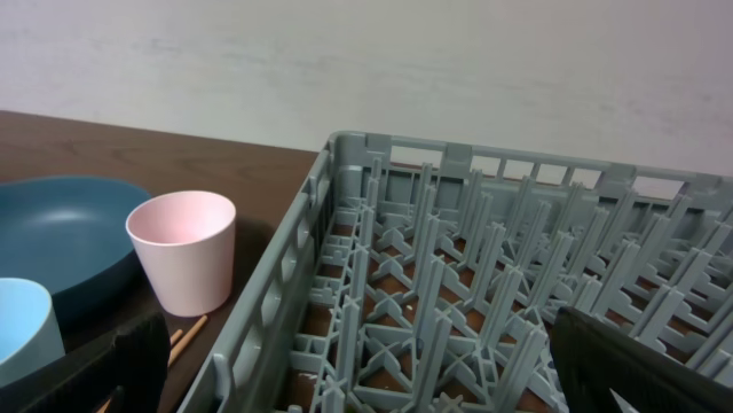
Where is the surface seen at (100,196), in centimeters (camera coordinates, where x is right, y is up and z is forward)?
(-27.6, 0.9, 38.7)

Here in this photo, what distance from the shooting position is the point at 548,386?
256mm

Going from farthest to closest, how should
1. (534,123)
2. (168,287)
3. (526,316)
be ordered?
(534,123) → (526,316) → (168,287)

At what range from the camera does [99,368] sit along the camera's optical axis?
66 mm

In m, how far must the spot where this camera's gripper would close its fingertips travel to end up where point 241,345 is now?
0.111

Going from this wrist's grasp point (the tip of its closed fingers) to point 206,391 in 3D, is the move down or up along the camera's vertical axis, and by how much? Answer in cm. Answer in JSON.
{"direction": "down", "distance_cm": 4.7}

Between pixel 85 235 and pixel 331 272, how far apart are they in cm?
25.6

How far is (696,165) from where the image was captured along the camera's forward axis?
56.4 cm

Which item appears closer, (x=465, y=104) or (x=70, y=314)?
(x=70, y=314)

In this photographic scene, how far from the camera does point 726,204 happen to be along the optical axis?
42.6 centimetres

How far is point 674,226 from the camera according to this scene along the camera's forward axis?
43.1cm

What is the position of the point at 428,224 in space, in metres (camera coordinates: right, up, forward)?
(0.056, -0.016, 0.318)

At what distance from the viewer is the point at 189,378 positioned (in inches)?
10.12

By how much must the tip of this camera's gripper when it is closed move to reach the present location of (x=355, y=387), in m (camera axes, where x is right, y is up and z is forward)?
(-0.005, -0.087, 0.153)

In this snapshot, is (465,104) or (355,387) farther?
(465,104)

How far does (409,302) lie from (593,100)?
17.00 inches

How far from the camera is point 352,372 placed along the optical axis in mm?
231

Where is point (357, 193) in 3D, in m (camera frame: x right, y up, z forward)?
(-0.006, 0.014, 0.452)

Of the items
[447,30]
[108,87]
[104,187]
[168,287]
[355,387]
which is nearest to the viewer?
[355,387]

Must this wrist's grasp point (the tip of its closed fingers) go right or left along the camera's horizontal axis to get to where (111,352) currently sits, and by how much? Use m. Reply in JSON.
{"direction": "left", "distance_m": 0.047}

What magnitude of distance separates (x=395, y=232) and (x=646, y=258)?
0.866ft

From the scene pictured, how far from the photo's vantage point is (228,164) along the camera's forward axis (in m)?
0.566

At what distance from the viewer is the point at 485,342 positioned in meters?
0.288

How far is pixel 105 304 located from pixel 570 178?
0.477 m

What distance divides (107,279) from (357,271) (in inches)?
7.44

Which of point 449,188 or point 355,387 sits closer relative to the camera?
point 355,387

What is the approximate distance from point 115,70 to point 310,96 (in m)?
0.336
